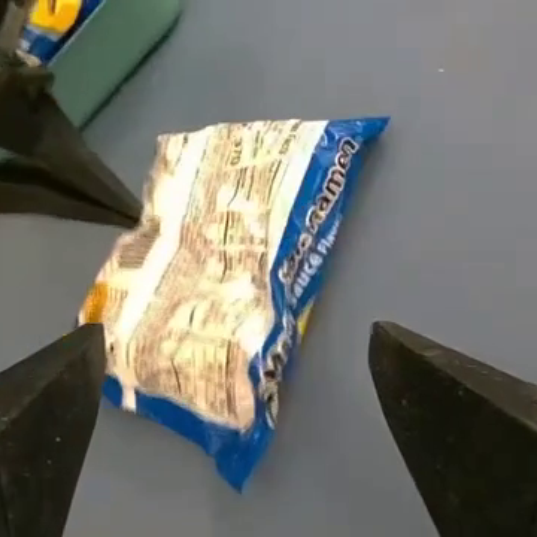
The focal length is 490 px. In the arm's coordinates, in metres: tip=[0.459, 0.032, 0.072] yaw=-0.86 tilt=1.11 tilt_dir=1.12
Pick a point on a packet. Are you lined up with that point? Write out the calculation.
Packet: pixel (203, 291)
Spot straight below the gripper: (376, 426)
Gap right in the picture: about -0.046 m
Gap up in the picture: about 0.054 m
Picture right, in the arm's axes = (cos(yaw), sin(yaw)) = (cos(-0.86), sin(-0.86)) = (0.652, -0.758)
Picture up, in the arm's axes = (-sin(yaw), cos(yaw)) = (0.758, 0.652)
Move = gap right * picture right + gap up * picture up = -0.046 * (0.652, -0.758) + 0.054 * (0.758, 0.652) = (0.011, 0.070) m
Goal = tip + move = (0.459, 0.032) + (0.011, 0.070) = (0.470, 0.102) m
Distance to move = sqrt(0.011^2 + 0.070^2) = 0.071 m
Lined up (within 0.02 m)? 0.071 >= 0.02, so no
